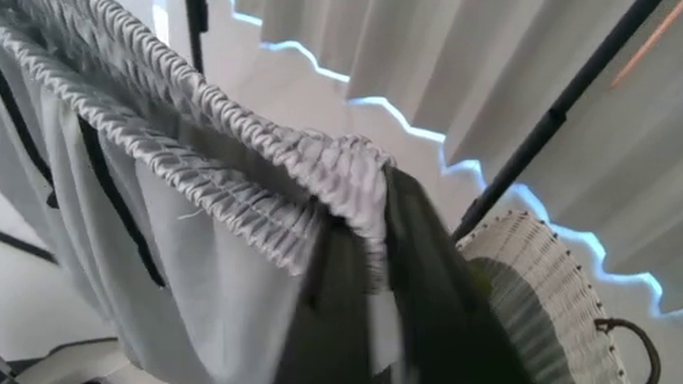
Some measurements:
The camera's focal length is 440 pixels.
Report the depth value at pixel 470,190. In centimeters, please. Roughly 147.4 cm.
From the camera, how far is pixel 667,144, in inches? 43.1 in or so.
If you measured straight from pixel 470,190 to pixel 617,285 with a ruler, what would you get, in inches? 20.7 in
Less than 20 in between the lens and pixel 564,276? no
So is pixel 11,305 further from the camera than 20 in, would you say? yes
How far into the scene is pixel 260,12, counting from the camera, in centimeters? 171.7 cm or so.
